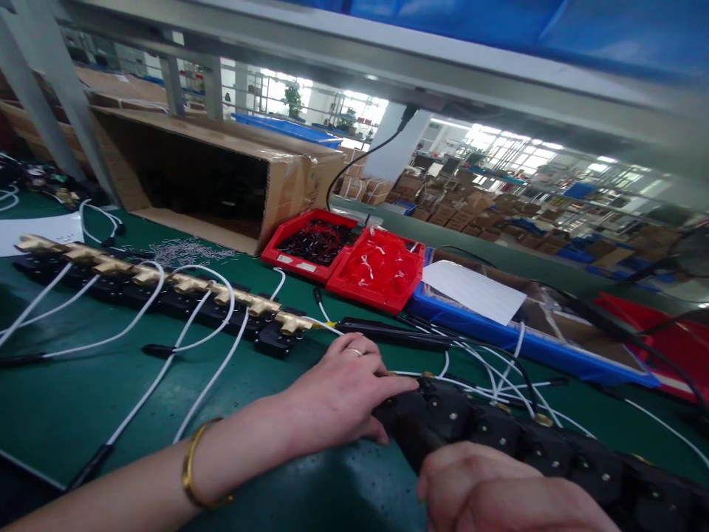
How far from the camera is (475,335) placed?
0.48m

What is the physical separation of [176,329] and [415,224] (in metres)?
1.01

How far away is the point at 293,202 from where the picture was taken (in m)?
0.50

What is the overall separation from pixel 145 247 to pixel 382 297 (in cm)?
49.6

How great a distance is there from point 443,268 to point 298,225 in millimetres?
364

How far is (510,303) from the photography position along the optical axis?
489mm

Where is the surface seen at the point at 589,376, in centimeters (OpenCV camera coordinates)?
(43.6, 27.2, 46.8)

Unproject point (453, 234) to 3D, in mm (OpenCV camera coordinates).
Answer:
(481, -206, 1174)

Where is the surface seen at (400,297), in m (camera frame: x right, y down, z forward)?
(0.084, 0.078, 0.440)

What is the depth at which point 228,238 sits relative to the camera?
0.54 metres

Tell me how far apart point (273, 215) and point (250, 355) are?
0.33 meters

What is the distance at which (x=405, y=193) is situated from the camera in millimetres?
3749

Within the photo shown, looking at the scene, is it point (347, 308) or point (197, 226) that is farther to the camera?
point (197, 226)

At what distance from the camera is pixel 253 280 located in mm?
410

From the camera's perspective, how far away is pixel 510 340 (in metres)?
0.45

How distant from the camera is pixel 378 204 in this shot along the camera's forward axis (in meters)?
2.68

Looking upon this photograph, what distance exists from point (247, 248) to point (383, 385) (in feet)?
1.51

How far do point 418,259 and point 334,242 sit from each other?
0.20 meters

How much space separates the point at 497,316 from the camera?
444 millimetres
